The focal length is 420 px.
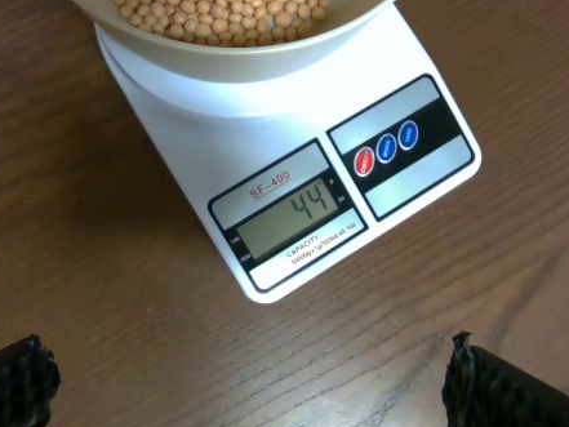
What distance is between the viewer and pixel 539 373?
24.2 centimetres

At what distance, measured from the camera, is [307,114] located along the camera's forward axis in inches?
8.64

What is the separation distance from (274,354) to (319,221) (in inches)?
2.97

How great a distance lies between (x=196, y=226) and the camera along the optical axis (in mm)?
228

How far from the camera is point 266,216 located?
0.702 feet

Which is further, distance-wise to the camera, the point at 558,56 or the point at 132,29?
the point at 558,56

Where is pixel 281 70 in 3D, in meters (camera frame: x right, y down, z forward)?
(-0.001, -0.057, 0.169)

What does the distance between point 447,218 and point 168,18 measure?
7.16 inches

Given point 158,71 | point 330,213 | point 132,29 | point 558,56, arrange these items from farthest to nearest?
point 558,56, point 330,213, point 158,71, point 132,29

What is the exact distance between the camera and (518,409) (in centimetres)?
7.7

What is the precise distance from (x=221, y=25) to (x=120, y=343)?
0.552 ft

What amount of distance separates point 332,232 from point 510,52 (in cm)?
16.2

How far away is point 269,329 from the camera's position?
22.6 cm

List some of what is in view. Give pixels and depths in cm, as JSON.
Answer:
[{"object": "display", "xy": [297, 214], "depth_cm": 21.7}]

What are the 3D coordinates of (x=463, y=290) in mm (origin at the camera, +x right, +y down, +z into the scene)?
(100, 44, 242)

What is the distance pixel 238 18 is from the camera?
0.648ft

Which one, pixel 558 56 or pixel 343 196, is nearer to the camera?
pixel 343 196

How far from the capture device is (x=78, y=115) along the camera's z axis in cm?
22.8
